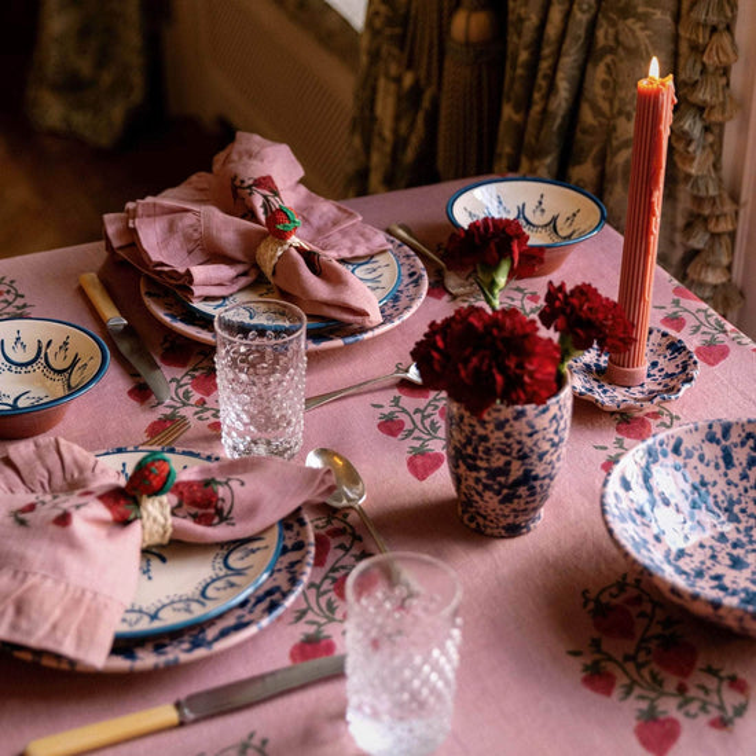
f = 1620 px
The blue and white bowl seen at (x=534, y=212) and the blue patterned plate seen at (x=216, y=626): which one is nearer to the camera?
Looks like the blue patterned plate.

To grasp the lit candle seen at (x=642, y=223), what opening width is needed? I need it in m.
Just about 0.026 m.

Could you tell me whether the ceramic tumbler vase seen at (x=506, y=462) would fit into a gap 0.18 m wide?
Yes

Estimate the distance from the camera to the lit candle seen at (x=642, y=223). I need it in m.
Approximately 1.266 m.

